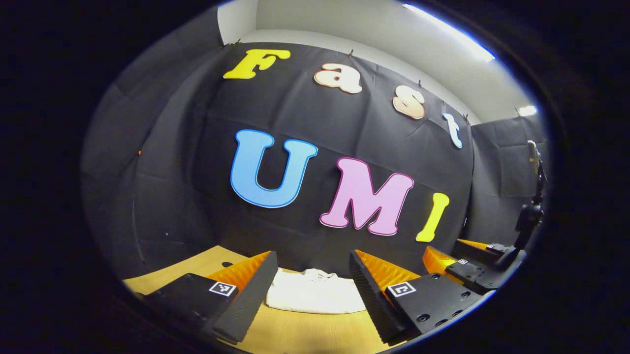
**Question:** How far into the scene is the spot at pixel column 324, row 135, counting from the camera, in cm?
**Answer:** The spot at pixel column 324, row 135 lies at roughly 61.1 centimeters from the camera.

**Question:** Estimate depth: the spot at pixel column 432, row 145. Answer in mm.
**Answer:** The camera is separated from the spot at pixel column 432, row 145 by 606 millimeters.

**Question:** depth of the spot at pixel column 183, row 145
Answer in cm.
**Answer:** The spot at pixel column 183, row 145 sits 54.9 centimeters from the camera.

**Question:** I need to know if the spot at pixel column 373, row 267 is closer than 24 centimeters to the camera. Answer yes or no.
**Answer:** Yes

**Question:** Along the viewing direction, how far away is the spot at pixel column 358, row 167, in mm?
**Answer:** In camera coordinates, the spot at pixel column 358, row 167 has a depth of 601 millimeters.

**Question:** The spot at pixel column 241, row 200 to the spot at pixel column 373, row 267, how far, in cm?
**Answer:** Straight-line distance, the spot at pixel column 241, row 200 to the spot at pixel column 373, row 267: 61.8 centimeters.

